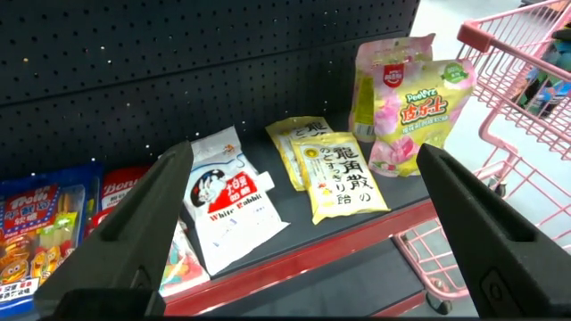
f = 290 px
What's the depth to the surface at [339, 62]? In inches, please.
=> Estimated at 23.9 inches.
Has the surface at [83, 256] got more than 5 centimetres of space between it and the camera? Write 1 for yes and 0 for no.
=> 1
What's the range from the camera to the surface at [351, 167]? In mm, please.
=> It's 533 millimetres away.
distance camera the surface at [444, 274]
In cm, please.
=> I'd estimate 83.6 centimetres.
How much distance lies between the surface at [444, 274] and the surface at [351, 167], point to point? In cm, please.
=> Around 54.5 centimetres.
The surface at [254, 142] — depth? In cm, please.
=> Estimated at 60.5 centimetres.
